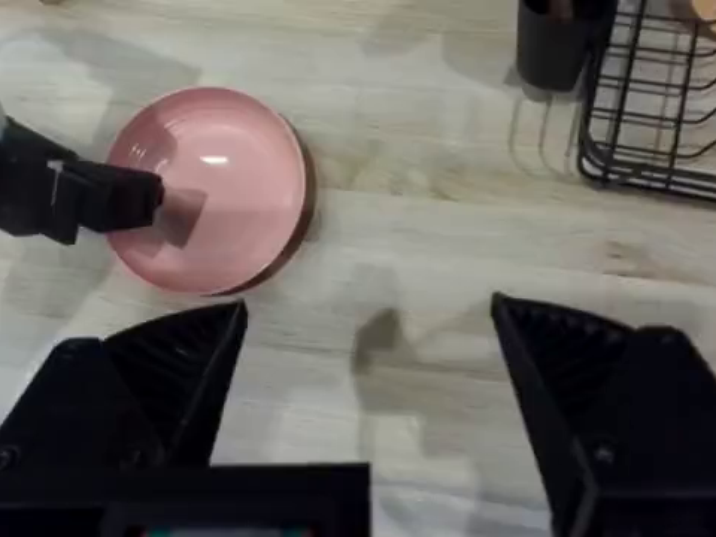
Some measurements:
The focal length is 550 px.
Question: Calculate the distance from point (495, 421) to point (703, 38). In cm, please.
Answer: 34.5 cm

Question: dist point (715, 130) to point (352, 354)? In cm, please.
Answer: 33.3 cm

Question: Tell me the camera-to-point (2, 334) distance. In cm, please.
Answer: 47.4 cm

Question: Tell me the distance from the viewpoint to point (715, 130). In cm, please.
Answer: 42.1 cm

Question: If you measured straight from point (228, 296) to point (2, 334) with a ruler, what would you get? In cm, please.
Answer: 20.5 cm

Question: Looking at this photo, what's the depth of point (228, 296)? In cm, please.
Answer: 45.3 cm

